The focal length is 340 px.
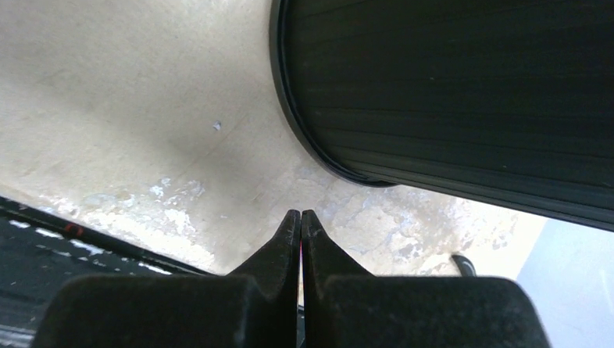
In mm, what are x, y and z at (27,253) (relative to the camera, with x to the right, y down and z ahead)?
(-161, 46, 190)

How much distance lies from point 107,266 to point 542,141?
24.6 centimetres

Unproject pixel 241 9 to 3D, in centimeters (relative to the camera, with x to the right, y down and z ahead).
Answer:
(-4.4, -11.0, 22.8)

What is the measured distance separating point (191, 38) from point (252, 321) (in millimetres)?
216

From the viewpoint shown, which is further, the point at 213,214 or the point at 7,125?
the point at 213,214

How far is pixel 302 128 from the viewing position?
0.843 ft

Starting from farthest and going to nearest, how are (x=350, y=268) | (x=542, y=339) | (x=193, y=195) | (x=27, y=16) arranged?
(x=193, y=195) > (x=27, y=16) > (x=350, y=268) > (x=542, y=339)

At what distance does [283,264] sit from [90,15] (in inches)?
7.41

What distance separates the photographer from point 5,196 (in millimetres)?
184

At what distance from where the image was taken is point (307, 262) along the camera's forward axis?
9.1 cm

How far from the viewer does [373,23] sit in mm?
176

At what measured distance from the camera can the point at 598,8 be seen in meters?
0.105

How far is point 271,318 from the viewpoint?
5.0 cm

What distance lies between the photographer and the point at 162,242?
0.766ft

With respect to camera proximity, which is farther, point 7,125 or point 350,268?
point 7,125

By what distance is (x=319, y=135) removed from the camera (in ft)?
0.826

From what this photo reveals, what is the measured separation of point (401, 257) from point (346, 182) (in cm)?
12.5

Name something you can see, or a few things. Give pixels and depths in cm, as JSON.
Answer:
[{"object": "table", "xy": [123, 90], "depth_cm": 20.3}]
